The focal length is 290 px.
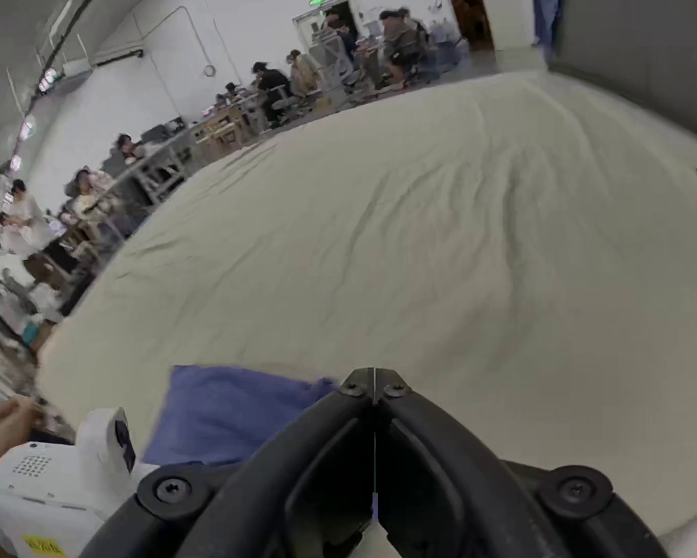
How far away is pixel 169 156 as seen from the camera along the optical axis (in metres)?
1.764

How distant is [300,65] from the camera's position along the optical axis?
4.272 metres

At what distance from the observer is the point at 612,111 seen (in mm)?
420

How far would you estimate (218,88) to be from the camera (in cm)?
622.8

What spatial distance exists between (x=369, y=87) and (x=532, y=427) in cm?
450.2

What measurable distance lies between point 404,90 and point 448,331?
13.855ft

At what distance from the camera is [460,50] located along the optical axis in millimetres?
4111

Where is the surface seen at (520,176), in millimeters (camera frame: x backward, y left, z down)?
(-394, -277, -161)

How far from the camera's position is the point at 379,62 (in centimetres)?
337.0

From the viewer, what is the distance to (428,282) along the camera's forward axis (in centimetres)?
32.7

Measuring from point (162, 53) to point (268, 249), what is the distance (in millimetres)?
9336

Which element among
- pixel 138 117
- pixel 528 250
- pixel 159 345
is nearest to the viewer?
pixel 528 250

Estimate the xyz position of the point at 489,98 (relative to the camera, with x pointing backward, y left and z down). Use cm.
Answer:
(-71.7, -43.6, -55.6)

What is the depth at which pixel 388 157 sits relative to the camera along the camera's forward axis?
622 mm

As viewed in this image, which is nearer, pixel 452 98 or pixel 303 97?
pixel 452 98

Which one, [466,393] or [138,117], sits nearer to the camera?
[466,393]

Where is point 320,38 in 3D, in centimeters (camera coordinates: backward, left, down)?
(-281.3, 43.1, -299.4)

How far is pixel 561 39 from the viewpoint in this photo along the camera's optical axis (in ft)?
1.908

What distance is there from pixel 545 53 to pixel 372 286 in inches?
49.34

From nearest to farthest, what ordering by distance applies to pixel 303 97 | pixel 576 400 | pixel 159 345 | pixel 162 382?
pixel 576 400 < pixel 162 382 < pixel 159 345 < pixel 303 97

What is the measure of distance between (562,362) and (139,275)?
3.114 feet

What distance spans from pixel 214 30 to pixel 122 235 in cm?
652.9
